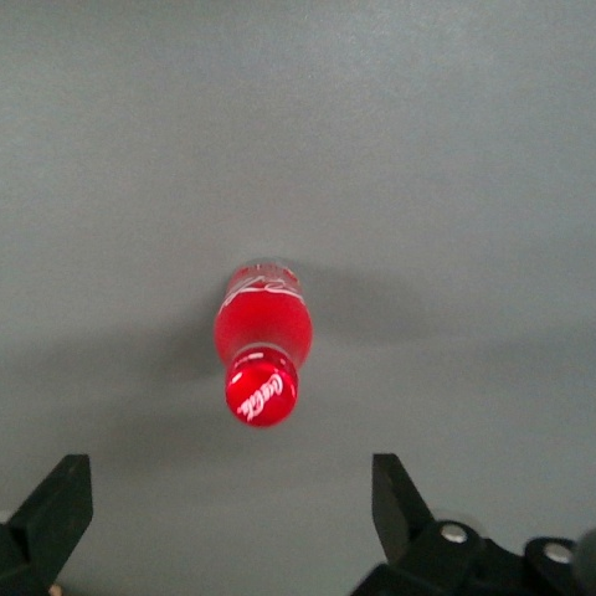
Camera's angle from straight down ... 14 degrees
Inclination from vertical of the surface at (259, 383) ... 76 degrees
